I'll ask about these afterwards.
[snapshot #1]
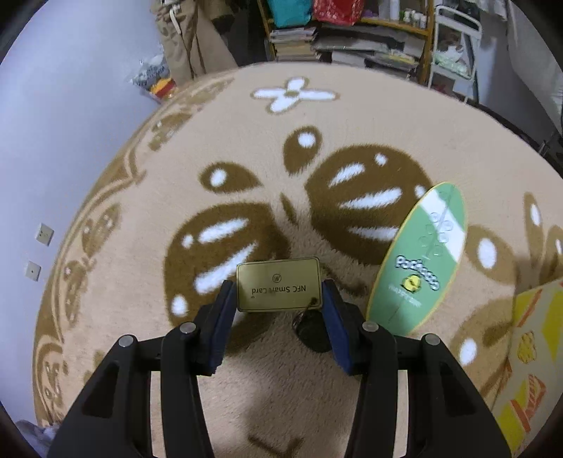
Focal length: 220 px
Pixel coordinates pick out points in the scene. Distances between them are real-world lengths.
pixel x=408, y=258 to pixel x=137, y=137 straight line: 45.5 centimetres.
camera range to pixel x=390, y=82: 23.6 centimetres.
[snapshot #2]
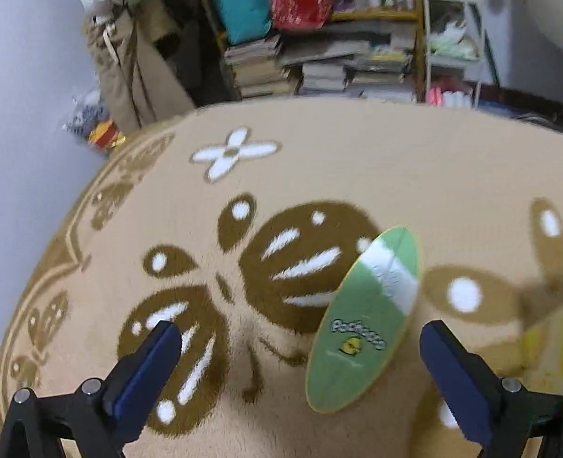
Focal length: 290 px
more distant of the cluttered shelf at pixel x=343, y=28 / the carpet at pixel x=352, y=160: The cluttered shelf.
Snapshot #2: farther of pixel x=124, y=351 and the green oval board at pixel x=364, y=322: Pixel x=124, y=351.
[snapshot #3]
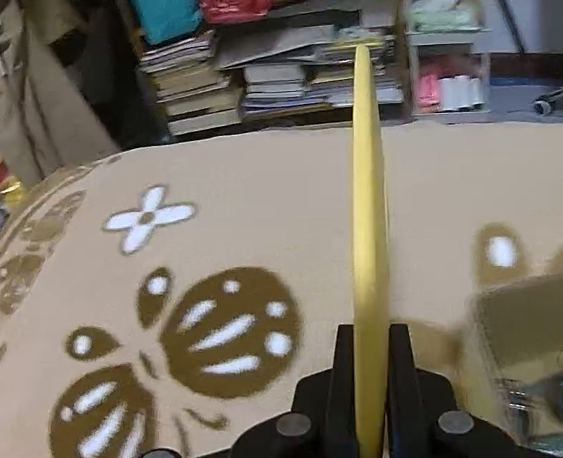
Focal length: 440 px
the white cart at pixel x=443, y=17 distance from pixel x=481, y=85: 23.8 centimetres.
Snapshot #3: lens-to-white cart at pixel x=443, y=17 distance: 89.7 centimetres.
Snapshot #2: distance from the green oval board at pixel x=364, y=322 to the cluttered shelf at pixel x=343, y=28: 96.6 centimetres.
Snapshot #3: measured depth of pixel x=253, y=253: 38.7 centimetres.
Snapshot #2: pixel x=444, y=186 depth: 23.7 centimetres.
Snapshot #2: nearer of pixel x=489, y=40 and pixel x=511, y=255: Pixel x=511, y=255.
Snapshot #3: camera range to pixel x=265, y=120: 119.9 centimetres.
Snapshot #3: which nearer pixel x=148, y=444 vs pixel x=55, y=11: Pixel x=148, y=444.
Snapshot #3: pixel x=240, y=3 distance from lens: 88.7 centimetres.
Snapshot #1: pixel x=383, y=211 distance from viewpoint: 15.7 centimetres.
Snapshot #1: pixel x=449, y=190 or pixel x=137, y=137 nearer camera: Pixel x=449, y=190.
